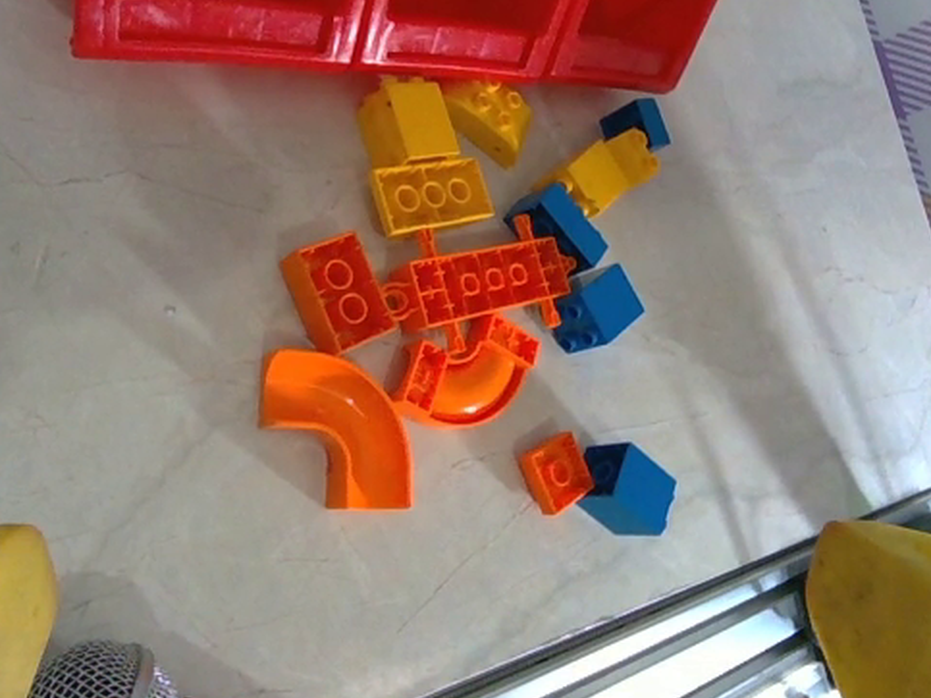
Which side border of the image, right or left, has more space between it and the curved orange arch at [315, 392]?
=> right
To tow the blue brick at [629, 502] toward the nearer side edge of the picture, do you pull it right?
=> yes
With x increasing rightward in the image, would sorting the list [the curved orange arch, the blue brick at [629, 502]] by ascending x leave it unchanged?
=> yes
